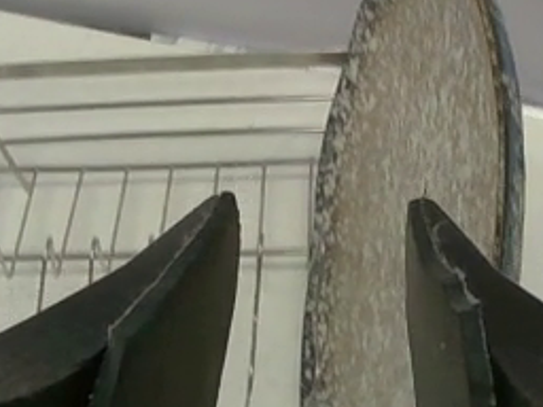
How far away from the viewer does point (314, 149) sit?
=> Maybe 55.1 centimeters.
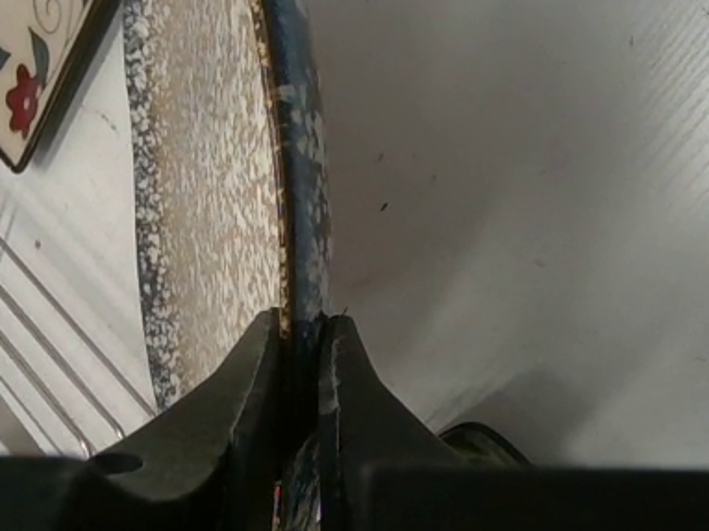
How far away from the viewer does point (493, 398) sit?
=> Maybe 30.9 centimeters.
